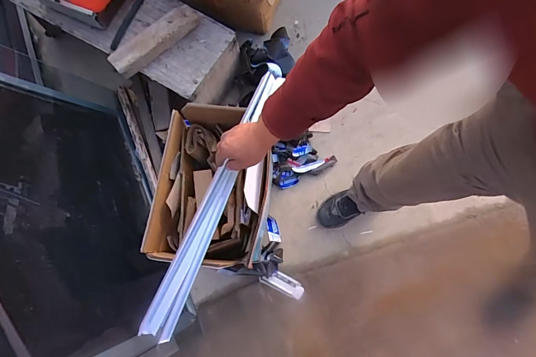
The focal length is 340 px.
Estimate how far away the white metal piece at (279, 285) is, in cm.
113.1
